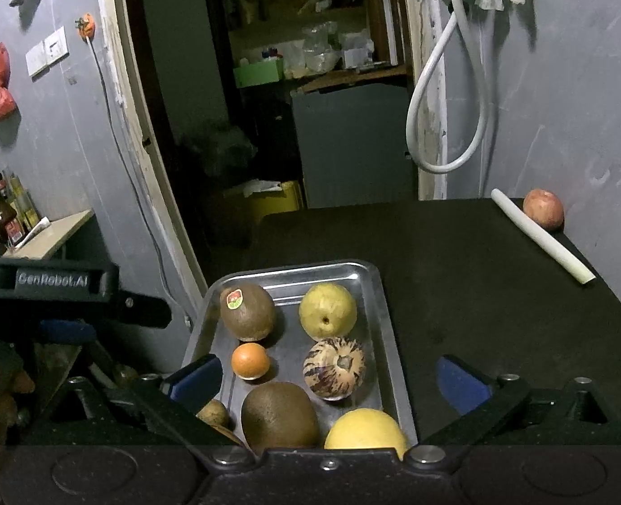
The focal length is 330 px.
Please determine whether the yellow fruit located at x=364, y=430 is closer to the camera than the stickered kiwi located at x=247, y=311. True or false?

true

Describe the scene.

A metal tray of assorted round fruit sits on a dark table, with a black gripper in the foreground. A white stick-like object and a reddish round item lie near the grey wall on the right. Behind the table, a doorway opens onto a dim, cluttered room.

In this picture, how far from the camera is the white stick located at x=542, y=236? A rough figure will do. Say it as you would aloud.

thirty-eight centimetres

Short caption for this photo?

Assorted fruit on a metal tray

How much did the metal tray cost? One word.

Unknown

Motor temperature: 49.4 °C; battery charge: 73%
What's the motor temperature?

49.4 °C

